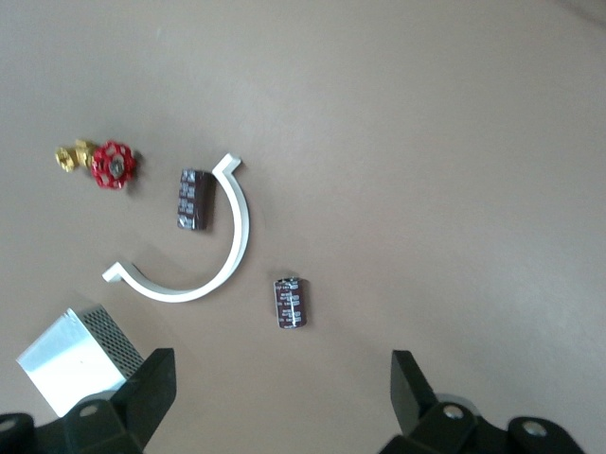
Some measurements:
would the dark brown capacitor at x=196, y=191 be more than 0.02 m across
Yep.
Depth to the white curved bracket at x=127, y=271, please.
Its depth is about 39.5 cm.
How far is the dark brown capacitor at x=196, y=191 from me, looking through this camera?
37.1 cm.
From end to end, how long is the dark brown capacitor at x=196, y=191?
5.9 cm or so.
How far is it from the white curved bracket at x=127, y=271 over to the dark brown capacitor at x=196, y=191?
Looks like 12.1 cm.
